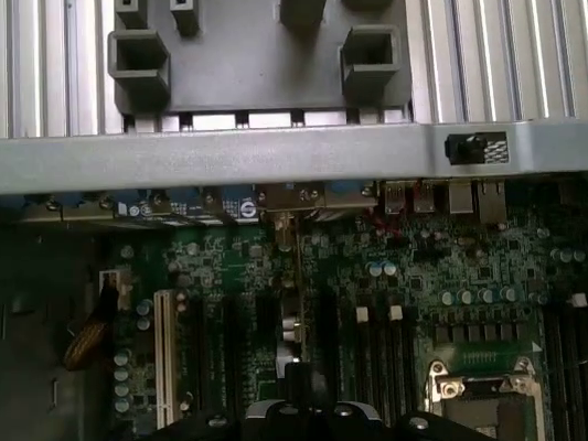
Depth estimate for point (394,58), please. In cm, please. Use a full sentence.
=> From the viewpoint of this photo, point (394,58) is 27.3 centimetres away.
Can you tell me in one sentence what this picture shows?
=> A robot's gripper reaches into an open computer case with a green circuit board inside, while a grey plastic part rests on a ridged, pale metallic surface beyond the case's edge.
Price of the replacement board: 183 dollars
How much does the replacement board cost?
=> 183 dollars
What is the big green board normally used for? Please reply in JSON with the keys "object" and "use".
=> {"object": "green circuit board", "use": "connecting a computer's parts so they can work together"}
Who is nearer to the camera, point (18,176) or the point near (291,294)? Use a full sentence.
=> Of point (18,176) and the point near (291,294), the lower depth value goes to point (18,176).
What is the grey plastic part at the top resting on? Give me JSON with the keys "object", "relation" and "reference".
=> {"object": "grey plastic part", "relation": "on", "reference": "ridged, pale metallic surface"}
